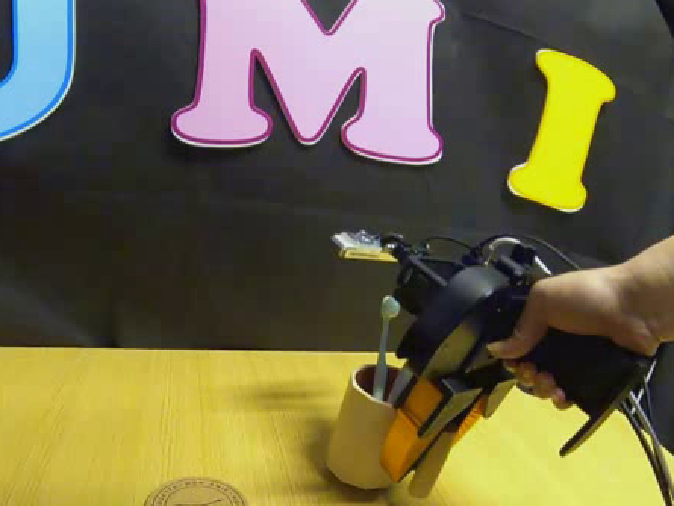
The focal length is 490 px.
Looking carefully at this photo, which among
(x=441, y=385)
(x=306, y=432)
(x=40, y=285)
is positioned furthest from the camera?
(x=40, y=285)

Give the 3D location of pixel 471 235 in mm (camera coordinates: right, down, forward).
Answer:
(208, -38, 730)

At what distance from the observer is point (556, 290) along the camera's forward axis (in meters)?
0.287

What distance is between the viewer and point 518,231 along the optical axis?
754mm

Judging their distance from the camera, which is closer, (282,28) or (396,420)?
(396,420)

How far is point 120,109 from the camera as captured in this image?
505 millimetres

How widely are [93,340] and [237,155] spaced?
343 millimetres

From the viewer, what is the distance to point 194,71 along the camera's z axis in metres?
0.523

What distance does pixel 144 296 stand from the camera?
0.600m

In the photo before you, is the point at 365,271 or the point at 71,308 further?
the point at 365,271

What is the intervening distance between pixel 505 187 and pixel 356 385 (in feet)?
1.578

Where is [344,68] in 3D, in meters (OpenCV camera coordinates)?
(0.029, -0.265, 0.587)

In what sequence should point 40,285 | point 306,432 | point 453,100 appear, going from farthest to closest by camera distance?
point 453,100, point 40,285, point 306,432

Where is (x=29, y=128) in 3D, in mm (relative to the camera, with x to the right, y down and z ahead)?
(-329, -185, 466)

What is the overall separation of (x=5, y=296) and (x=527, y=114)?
2.677ft

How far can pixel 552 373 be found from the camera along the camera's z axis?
1.013ft

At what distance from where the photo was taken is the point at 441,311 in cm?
29.5

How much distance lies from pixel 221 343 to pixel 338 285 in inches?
7.50

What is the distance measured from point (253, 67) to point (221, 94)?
56 millimetres

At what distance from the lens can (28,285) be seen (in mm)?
531

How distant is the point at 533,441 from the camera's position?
50.9cm

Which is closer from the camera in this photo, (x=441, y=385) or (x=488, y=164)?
(x=441, y=385)

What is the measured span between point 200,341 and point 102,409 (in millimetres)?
218
